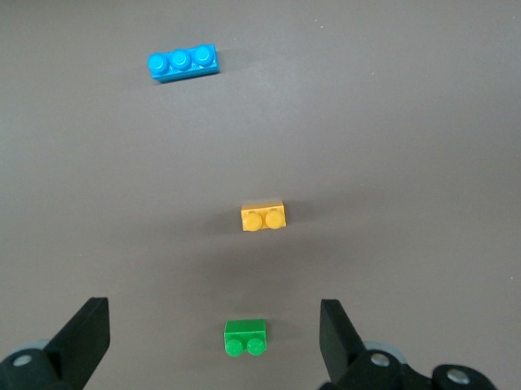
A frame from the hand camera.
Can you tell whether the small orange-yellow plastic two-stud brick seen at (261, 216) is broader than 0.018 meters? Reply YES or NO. YES
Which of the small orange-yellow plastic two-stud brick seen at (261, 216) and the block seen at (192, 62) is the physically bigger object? The block, by longest dimension.
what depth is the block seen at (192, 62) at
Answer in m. Close to 0.500 meters.
